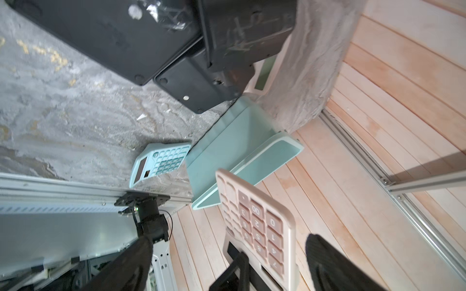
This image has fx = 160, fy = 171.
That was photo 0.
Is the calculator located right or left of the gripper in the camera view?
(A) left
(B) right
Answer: (A)
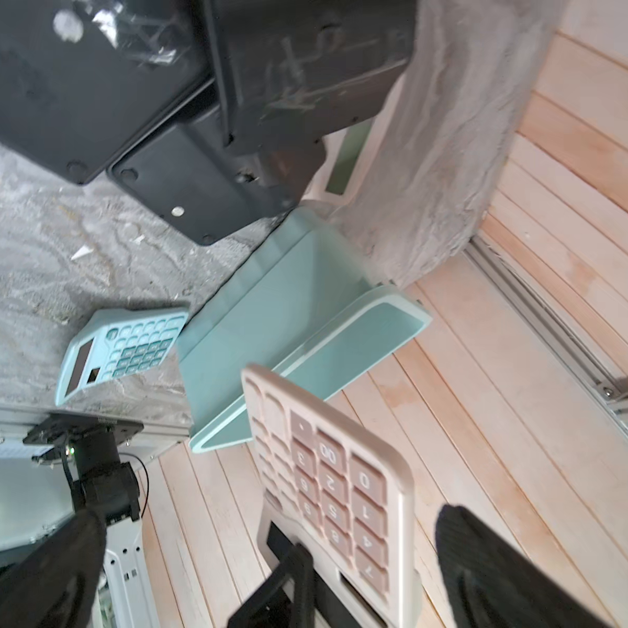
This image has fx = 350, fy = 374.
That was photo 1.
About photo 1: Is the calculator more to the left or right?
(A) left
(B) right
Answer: (A)
